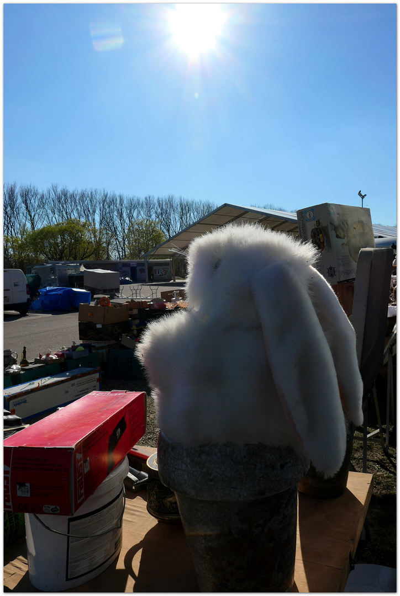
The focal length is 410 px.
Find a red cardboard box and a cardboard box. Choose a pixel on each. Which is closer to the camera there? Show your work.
Red cardboard box: at (70, 452), depth: about 74.9 cm
Cardboard box: at (50, 392), depth: about 195.1 cm
Comparison: 74.9 < 195.1
Closer to the camera: red cardboard box
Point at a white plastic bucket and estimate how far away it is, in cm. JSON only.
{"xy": [78, 552], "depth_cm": 81.7}
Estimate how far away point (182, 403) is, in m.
0.695
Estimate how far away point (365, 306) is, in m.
1.135
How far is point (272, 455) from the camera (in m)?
0.709
